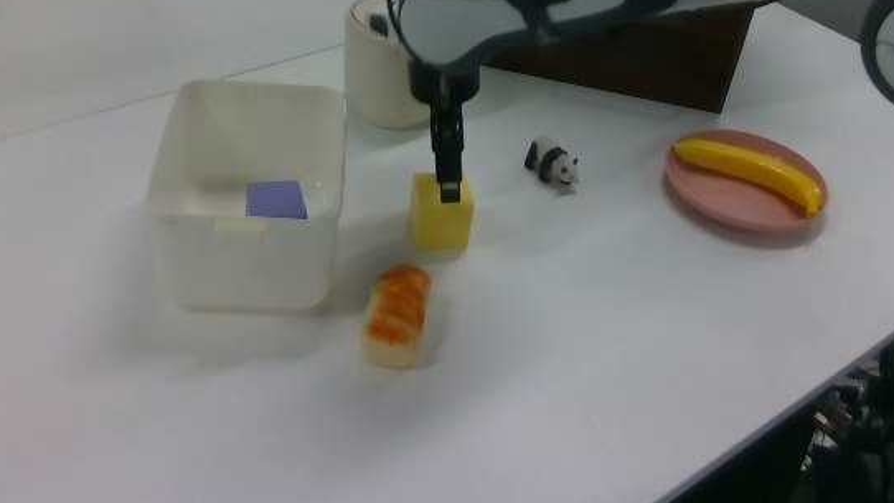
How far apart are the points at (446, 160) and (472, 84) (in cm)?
8.1
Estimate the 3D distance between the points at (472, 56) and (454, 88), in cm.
17.8
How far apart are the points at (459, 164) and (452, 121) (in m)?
0.045
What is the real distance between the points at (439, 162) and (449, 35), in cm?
22.6
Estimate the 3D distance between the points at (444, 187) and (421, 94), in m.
0.108
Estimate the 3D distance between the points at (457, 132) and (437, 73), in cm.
6.3
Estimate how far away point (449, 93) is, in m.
1.012
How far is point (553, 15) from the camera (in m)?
0.771
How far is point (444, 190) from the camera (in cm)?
106.9
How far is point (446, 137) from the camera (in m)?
1.007
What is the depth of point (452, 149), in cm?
101.2
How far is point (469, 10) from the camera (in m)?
0.808
